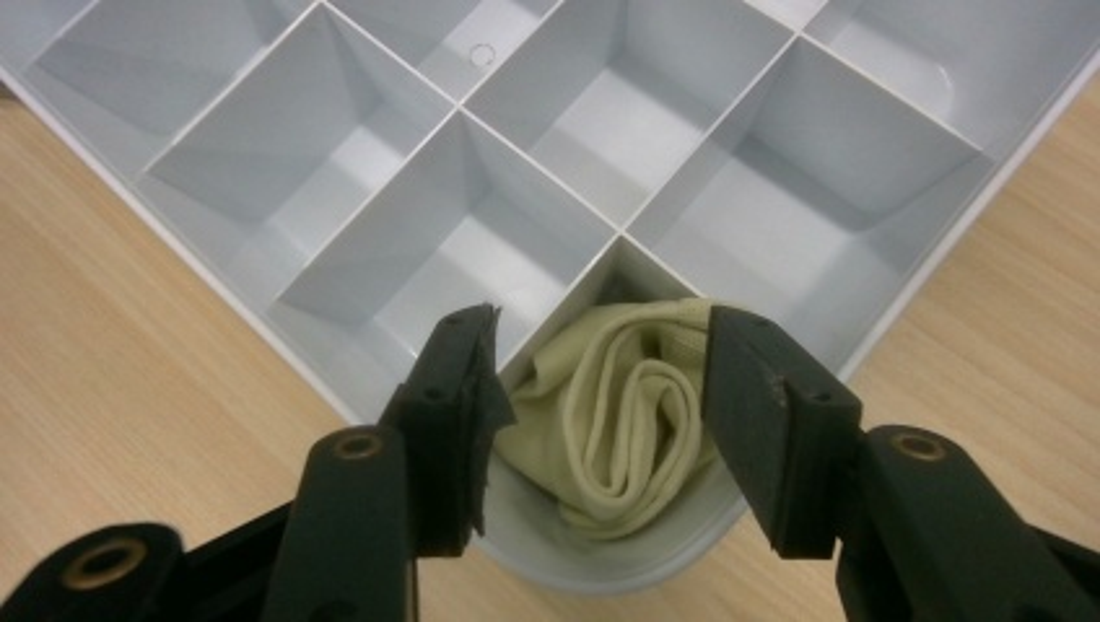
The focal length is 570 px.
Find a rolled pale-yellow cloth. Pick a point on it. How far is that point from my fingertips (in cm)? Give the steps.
Where the fingertips would meet: at (593, 343), depth: about 11.2 cm
Rolled pale-yellow cloth: at (623, 421), depth: about 14.1 cm
Ahead = object depth - fingertip depth = 14.1 - 11.2 = 2.9 cm
Right of the fingertips: about 1.0 cm
Down from the fingertips: about 2.1 cm
Total distance = sqrt(ahead^2 + right^2 + down^2) = sqrt(2.9^2 + 1.0^2 + 2.1^2) = 3.7 cm
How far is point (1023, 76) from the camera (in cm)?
18.5
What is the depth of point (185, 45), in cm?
21.6
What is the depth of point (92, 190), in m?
0.237
